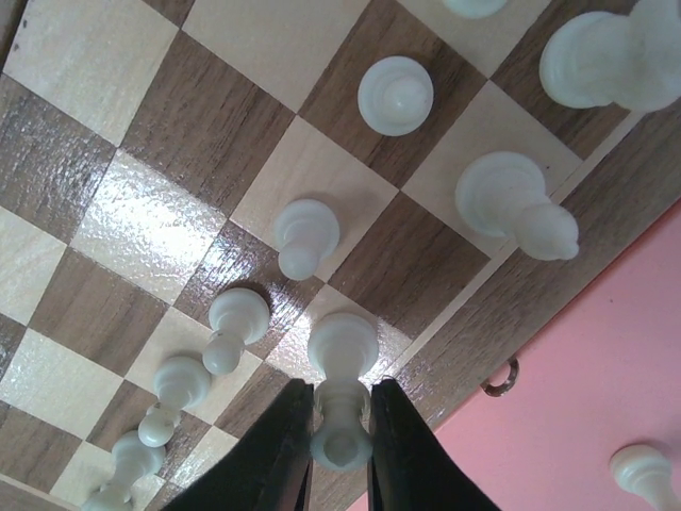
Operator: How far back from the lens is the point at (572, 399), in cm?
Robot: About 14.7 centimetres.
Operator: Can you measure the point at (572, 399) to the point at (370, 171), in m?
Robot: About 0.115 metres.
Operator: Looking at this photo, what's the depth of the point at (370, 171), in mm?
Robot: About 98 millimetres.
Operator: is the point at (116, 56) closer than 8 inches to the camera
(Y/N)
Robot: Y.
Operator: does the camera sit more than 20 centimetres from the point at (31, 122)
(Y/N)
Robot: N.
